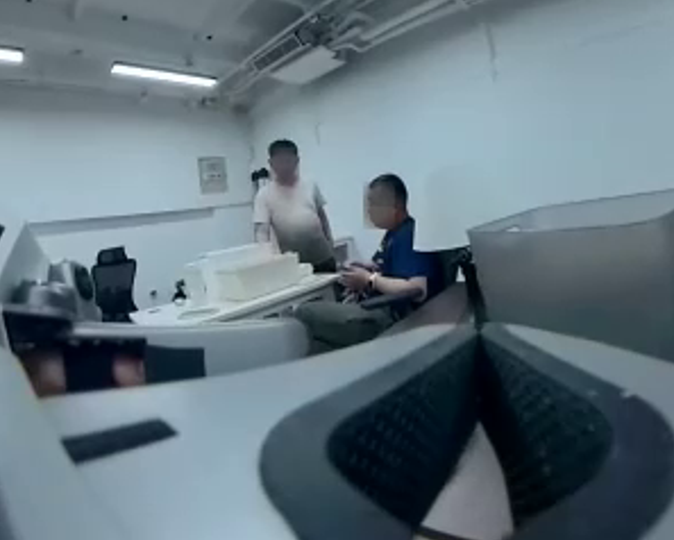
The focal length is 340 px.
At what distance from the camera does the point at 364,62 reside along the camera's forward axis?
11.974ft

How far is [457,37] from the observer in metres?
2.70

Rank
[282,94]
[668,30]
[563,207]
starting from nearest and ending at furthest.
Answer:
1. [563,207]
2. [668,30]
3. [282,94]

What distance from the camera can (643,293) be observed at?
0.977 ft

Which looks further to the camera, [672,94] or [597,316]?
[672,94]

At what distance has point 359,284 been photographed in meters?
1.55

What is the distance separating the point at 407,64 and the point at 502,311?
11.566ft

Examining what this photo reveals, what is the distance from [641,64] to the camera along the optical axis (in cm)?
155.6

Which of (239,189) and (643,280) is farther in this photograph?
(239,189)

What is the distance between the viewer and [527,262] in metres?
0.43

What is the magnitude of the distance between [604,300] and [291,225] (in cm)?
205.0

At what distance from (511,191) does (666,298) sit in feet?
9.19

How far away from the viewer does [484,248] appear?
20.01 inches

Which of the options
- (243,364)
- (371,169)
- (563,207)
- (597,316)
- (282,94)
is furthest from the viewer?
(282,94)

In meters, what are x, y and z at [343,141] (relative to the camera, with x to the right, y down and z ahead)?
(0.020, -1.546, 4.139)

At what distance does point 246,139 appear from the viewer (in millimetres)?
5665

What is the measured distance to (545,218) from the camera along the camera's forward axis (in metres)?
0.61

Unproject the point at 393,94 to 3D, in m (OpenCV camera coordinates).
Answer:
(0.524, -1.900, 3.425)

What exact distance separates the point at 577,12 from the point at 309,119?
11.922 feet

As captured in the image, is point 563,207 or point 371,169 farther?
point 371,169

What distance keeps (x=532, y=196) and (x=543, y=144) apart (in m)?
0.49

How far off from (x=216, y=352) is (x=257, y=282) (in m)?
1.51

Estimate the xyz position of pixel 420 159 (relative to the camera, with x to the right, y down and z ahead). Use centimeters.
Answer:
(82.5, -111.7, 336.4)
